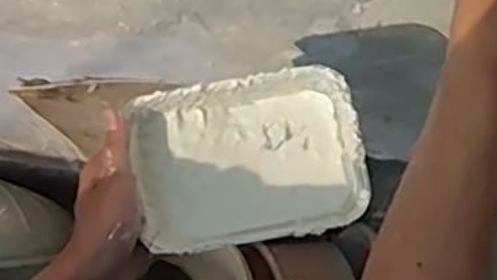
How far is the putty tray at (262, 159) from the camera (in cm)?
59.1
